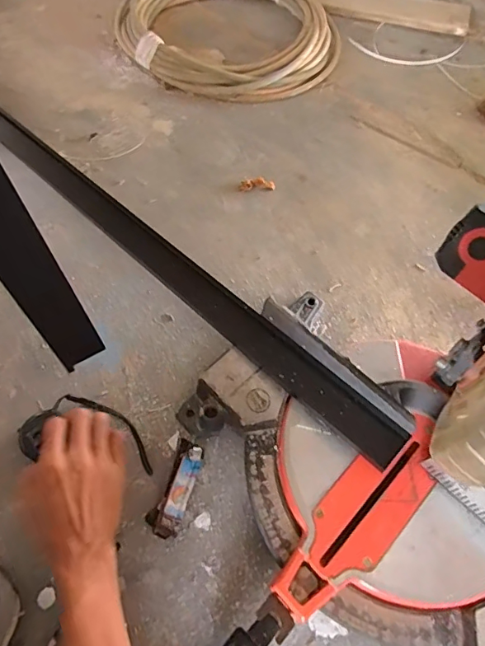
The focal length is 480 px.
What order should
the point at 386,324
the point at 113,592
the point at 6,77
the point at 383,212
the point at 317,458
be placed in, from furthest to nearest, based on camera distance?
1. the point at 6,77
2. the point at 383,212
3. the point at 386,324
4. the point at 317,458
5. the point at 113,592

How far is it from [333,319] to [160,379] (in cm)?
25.7

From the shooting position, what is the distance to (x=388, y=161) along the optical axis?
82.5cm

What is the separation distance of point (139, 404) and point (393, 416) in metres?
0.304

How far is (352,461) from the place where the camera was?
20.41 inches

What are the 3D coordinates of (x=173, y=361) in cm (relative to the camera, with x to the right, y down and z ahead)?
(-9.3, 5.0, 64.0)

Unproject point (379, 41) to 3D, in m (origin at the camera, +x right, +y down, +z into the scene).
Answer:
(0.292, -0.603, 0.982)

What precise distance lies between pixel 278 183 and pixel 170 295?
0.282 m

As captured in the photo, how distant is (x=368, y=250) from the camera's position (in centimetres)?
73.7

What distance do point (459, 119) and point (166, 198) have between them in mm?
572

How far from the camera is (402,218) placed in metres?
0.768

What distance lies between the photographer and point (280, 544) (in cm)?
50.3

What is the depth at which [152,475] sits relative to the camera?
0.568 meters

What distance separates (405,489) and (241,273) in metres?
0.354

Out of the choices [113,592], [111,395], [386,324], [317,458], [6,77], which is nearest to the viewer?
[113,592]

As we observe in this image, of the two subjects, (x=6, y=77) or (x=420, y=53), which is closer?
(x=6, y=77)

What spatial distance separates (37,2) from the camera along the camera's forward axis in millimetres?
987

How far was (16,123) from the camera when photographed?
82.1 cm

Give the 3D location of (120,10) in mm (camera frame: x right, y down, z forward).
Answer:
(-258, -659, 940)

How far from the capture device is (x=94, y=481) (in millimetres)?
463

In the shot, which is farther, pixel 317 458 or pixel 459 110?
pixel 459 110

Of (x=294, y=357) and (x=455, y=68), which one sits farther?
(x=455, y=68)

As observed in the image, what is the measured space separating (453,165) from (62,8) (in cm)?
89.1
